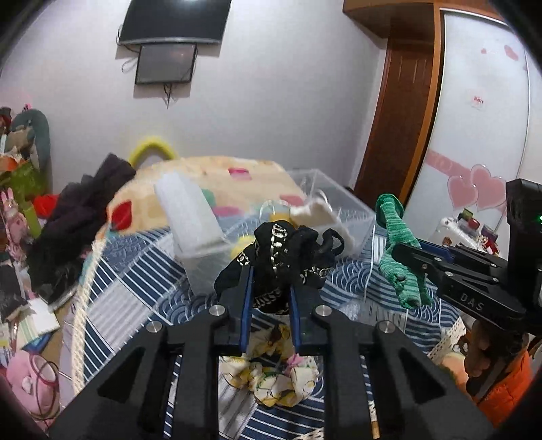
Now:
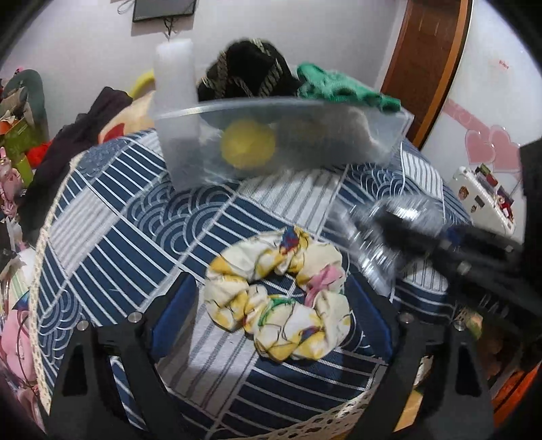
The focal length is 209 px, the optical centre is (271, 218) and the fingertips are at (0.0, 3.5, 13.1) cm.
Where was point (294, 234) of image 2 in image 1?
[278, 331]
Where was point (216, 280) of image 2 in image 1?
[230, 361]
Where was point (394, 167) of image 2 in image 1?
[364, 256]
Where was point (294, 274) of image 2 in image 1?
[279, 355]
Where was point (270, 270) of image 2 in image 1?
[263, 353]
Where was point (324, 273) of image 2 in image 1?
[294, 357]
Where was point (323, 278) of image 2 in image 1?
[293, 360]
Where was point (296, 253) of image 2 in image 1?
[280, 342]
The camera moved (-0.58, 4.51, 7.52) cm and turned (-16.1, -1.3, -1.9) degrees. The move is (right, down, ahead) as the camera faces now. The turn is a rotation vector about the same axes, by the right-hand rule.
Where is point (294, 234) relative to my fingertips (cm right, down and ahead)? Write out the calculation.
Same point in image 1: (278, 331)
Lens distortion: too large to triangulate
Estimated depth ≈ 12.7 cm
Right of the camera = (x - centre x) × depth / focal length = (294 - 271) × 12.7 / 209 = 1.4 cm
Down from the camera = (y - centre y) × depth / focal length = (234 - 218) × 12.7 / 209 = 1.0 cm
Offset = (right, down, depth) - fingertips = (1.4, 1.0, 12.7) - (0.0, 3.5, 13.1) = (1.4, -2.5, -0.4) cm
Between the fingers? no
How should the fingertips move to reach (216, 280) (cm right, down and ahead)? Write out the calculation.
Same point in image 1: (230, 361)
Lens distortion: too large to triangulate
Estimated depth ≈ 11.1 cm
Right of the camera ≈ -3.1 cm
Down from the camera ≈ 3.5 cm
Offset = (right, down, depth) - fingertips = (-3.1, 3.5, 11.1) - (0.0, 3.5, 13.1) = (-3.1, 0.0, -2.0) cm
Between the fingers? maybe
